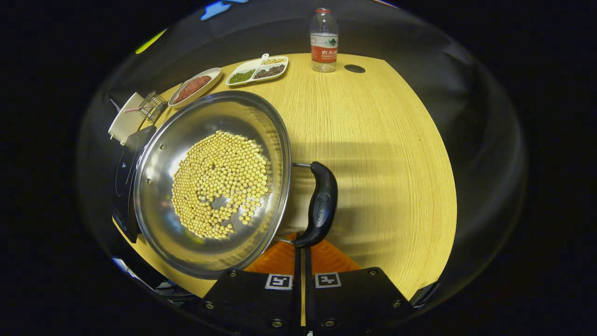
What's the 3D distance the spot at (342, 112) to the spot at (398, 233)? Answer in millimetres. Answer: about 230 mm
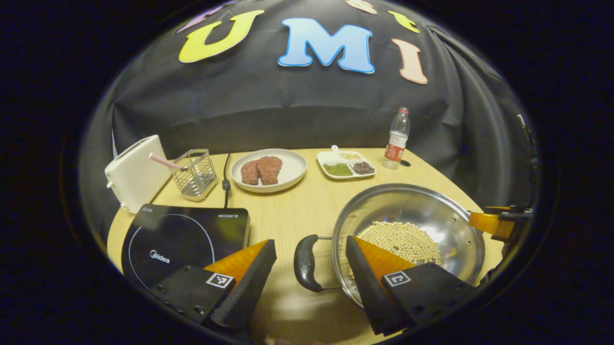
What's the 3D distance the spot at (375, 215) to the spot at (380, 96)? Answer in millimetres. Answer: about 516 mm
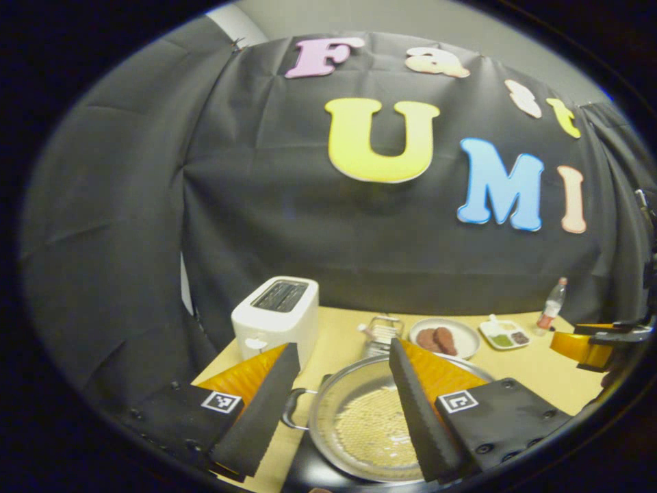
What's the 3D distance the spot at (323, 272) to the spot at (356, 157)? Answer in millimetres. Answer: about 417 mm
